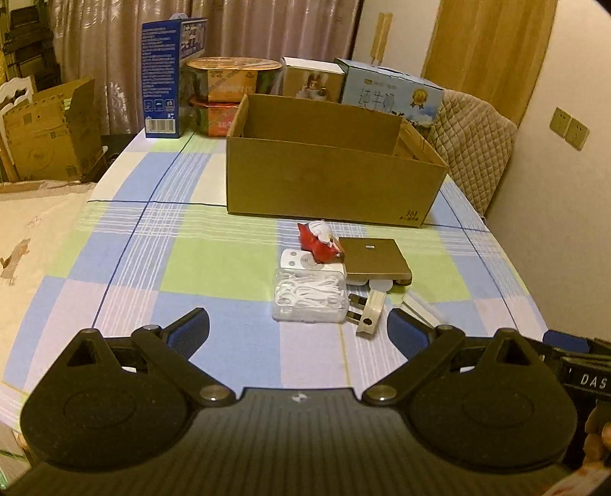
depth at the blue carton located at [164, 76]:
47.2 centimetres
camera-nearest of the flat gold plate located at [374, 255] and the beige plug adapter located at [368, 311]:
the beige plug adapter
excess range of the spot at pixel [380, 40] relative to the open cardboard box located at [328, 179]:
49.9 centimetres
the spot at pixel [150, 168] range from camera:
48.6 centimetres
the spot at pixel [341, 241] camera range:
39.6 centimetres
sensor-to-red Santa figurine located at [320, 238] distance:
34.6 centimetres
